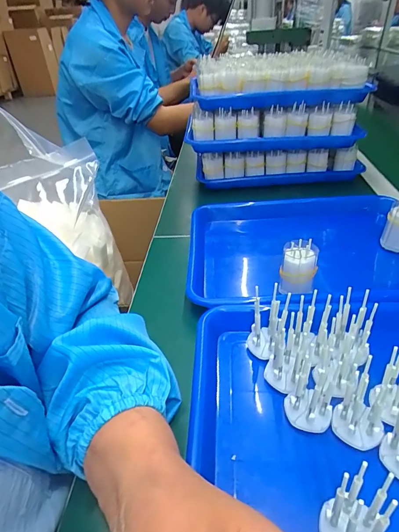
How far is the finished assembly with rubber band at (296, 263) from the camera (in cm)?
40.0
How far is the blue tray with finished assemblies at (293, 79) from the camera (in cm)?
64.1
